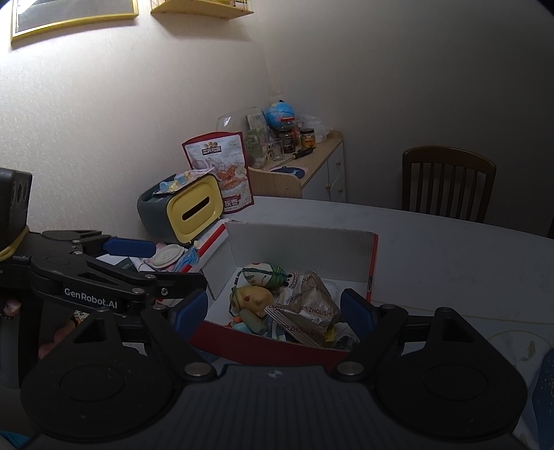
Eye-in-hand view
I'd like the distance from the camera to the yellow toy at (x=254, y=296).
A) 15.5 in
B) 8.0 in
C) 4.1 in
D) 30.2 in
A

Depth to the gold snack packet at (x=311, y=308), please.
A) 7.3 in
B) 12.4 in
B

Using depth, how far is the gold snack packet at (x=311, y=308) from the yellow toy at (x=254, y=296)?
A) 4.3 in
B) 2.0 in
A

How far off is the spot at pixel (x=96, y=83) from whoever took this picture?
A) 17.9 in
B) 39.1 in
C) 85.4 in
A

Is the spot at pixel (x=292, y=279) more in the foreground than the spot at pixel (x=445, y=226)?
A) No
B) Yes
B

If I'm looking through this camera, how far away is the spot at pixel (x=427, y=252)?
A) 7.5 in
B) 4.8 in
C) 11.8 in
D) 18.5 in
D

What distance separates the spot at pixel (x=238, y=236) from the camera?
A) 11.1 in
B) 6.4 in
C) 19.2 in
C

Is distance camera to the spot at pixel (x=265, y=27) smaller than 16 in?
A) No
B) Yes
A

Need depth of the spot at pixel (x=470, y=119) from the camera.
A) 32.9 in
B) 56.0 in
A

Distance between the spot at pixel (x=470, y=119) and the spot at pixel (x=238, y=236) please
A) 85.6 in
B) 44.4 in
B

